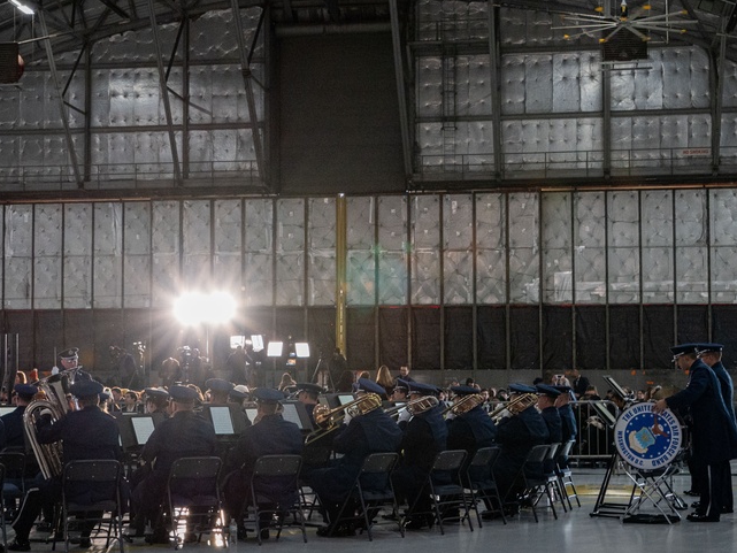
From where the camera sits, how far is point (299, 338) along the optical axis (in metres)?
29.8

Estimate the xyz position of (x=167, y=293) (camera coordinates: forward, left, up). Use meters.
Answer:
(30.07, 5.48, -0.47)

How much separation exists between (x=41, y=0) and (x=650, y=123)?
16233 mm

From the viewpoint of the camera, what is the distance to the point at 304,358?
1114 inches

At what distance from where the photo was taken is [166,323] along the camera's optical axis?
30.0 m

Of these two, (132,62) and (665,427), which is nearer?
(665,427)

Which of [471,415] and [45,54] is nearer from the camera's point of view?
[471,415]

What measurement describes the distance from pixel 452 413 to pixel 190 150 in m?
19.2

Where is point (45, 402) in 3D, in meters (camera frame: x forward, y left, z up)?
(10.10, 2.98, -1.17)

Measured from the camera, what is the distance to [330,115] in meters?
30.3

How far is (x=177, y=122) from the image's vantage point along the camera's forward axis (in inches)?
1198

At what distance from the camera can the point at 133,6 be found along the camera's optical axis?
1173 inches

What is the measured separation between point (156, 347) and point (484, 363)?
878cm

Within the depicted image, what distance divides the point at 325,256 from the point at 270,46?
19.3ft

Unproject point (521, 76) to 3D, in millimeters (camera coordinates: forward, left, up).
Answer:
(30006, -4043, 5309)

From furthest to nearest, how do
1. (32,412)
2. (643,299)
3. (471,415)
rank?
(643,299) > (471,415) > (32,412)

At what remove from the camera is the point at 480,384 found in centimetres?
2971

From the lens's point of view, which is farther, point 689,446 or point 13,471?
point 689,446

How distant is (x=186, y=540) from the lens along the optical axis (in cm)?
1039

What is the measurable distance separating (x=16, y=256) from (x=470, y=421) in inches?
851

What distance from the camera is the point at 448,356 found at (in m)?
29.8

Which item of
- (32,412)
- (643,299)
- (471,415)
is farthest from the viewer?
(643,299)

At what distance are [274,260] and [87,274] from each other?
5.20 m
